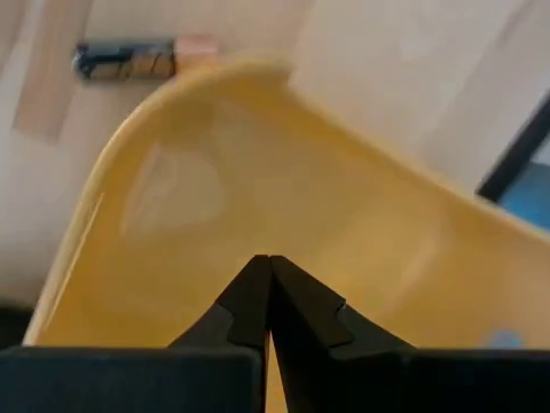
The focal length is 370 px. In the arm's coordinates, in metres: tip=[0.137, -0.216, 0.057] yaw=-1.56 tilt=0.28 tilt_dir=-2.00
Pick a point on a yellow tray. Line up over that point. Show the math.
Yellow tray: pixel (212, 196)
Spot straight below the gripper: (222, 183)
Offset right in the picture ~ -0.004 m
Offset up in the picture ~ -0.006 m
Picture right, in the arm's axes = (cos(yaw), sin(yaw)) = (cos(-1.56), sin(-1.56)) = (0.011, -1.000)
Picture up, in the arm's axes = (-sin(yaw), cos(yaw)) = (1.000, 0.011)
Move = offset right * picture right + offset up * picture up = -0.004 * (0.011, -1.000) + (-0.006) * (1.000, 0.011) = (-0.006, 0.004) m
New position = tip + move = (0.137, -0.216) + (-0.006, 0.004) = (0.131, -0.212) m
Distance to move = sqrt((-0.006)**2 + 0.004**2) = 0.007 m
Lined up before moving (within 0.02 m)? 0.007 < 0.02, so yes
